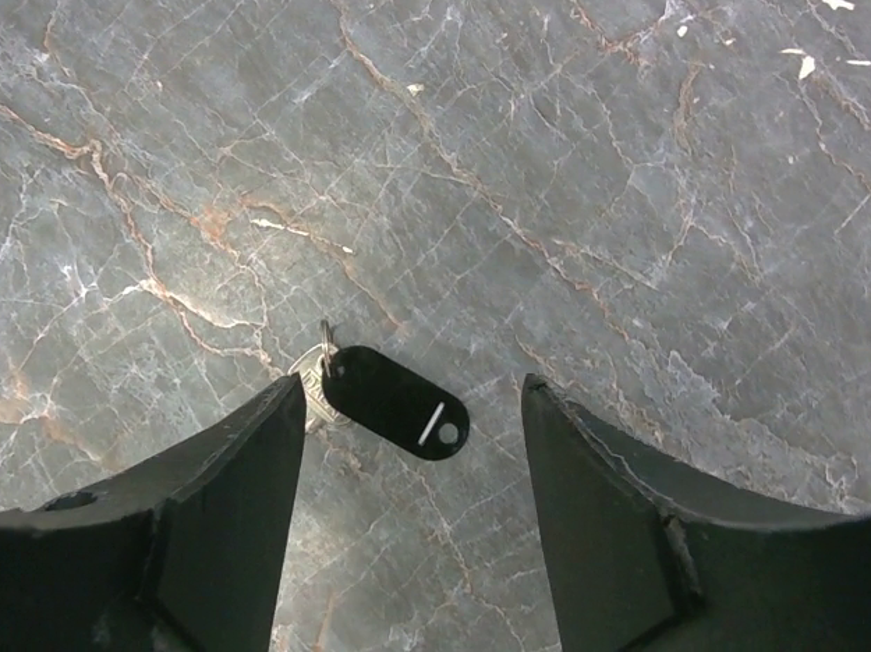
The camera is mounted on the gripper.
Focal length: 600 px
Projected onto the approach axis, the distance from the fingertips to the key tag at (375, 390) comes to 1.9 centimeters.
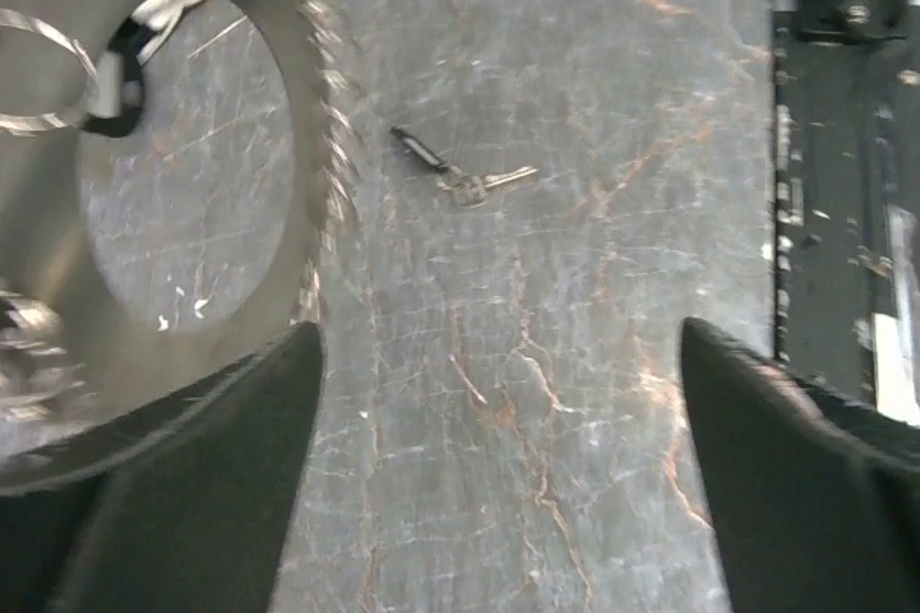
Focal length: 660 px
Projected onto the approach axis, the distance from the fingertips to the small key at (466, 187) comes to 21.0 centimeters.
